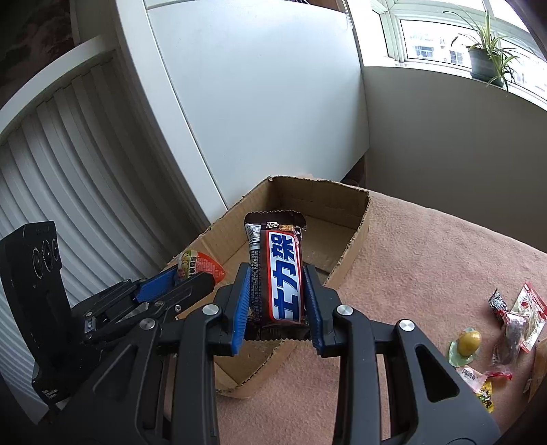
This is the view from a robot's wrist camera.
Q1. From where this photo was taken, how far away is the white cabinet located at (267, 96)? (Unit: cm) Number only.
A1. 33

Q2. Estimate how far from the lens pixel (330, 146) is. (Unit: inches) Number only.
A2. 21

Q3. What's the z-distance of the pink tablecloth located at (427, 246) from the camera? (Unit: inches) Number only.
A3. 9

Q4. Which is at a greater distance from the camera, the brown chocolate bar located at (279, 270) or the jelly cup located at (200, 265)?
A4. jelly cup

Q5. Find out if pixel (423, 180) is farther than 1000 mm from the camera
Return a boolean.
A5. false

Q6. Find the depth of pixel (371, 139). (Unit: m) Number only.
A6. 0.70

